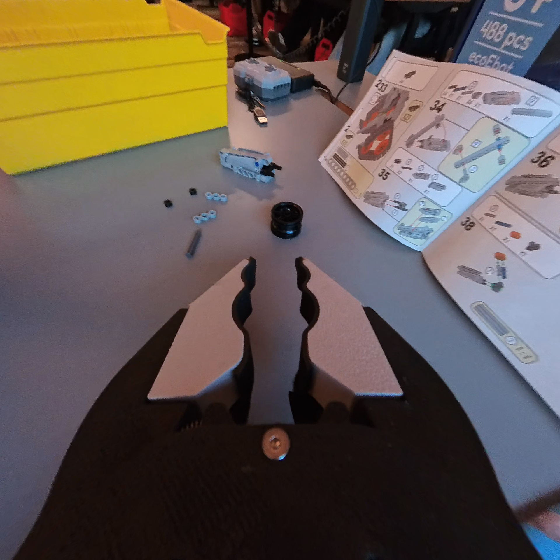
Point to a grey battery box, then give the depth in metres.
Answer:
[262,77], 0.378 metres

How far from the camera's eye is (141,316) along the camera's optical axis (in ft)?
0.577

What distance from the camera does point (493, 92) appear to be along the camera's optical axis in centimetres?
15.9

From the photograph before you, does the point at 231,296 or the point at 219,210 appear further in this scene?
the point at 219,210

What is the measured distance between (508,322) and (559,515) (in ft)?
0.336

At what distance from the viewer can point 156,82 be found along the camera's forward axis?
0.866 ft

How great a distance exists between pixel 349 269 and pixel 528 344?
0.128m

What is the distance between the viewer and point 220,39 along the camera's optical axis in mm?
277

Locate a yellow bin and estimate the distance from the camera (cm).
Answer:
(106,75), 23.8 cm

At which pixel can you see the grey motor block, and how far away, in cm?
[246, 163], 26.8 cm

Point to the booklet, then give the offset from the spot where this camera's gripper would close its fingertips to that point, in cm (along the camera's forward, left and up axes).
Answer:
(439, 166), offset (3.3, -12.8, 7.6)

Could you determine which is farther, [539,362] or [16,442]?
[539,362]

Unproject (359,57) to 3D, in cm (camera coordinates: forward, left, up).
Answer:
(45.2, -15.3, 42.9)

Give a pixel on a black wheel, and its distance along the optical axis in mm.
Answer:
[286, 222], 213 mm

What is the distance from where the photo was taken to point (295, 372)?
0.521 ft

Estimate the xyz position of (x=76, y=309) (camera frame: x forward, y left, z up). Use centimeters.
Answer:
(17.6, 15.3, -2.2)

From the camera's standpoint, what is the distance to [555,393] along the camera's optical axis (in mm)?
147

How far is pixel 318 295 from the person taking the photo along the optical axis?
10.1 cm

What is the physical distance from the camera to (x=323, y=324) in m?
0.086

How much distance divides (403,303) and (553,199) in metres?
0.108

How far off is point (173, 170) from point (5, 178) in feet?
0.574

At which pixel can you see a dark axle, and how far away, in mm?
(193, 242), 213 mm

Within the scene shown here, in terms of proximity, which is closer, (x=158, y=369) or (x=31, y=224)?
(x=158, y=369)
